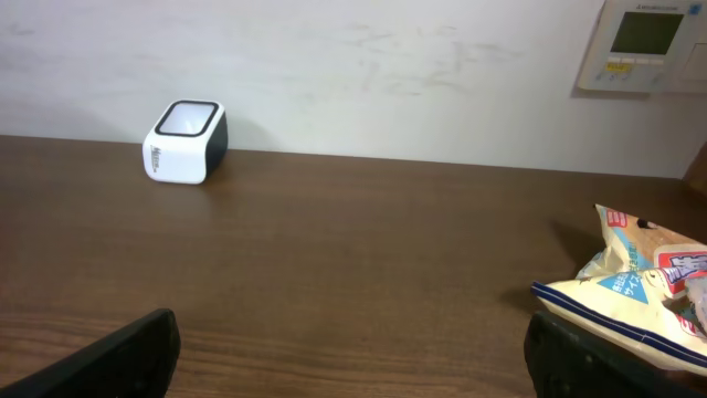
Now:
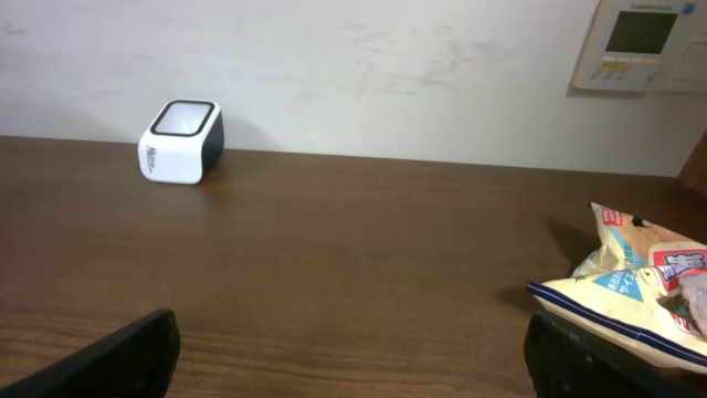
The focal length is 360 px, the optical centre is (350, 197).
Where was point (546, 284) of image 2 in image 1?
[550, 286]
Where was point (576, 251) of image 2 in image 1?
[580, 253]
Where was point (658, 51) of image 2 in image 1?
[664, 52]
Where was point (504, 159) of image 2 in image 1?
[507, 160]
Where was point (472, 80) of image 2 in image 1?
[475, 81]
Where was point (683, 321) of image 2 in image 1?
[688, 323]
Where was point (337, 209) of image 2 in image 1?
[340, 210]
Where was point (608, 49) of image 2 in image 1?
[613, 50]
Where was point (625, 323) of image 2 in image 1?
[630, 325]
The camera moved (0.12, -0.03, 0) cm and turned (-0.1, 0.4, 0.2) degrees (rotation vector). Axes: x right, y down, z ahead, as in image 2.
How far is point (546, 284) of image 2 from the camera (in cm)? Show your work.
Same point in image 1: (550, 286)
Lens distortion: small
Without the rotation = (550, 286) rotated by (0.1, -0.4, -0.2) degrees = (547, 284)
Disparity in x = 547 - 546 = 1 px, too small to triangulate
Estimated depth ≈ 29.8 cm
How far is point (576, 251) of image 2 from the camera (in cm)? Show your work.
Same point in image 1: (580, 253)
Lens distortion: small
Without the rotation = (580, 253) rotated by (0.1, -0.4, -0.2) degrees = (577, 251)
Disparity in x = 577 - 576 = 1 px, too small to triangulate
Estimated depth ≈ 41.9 cm
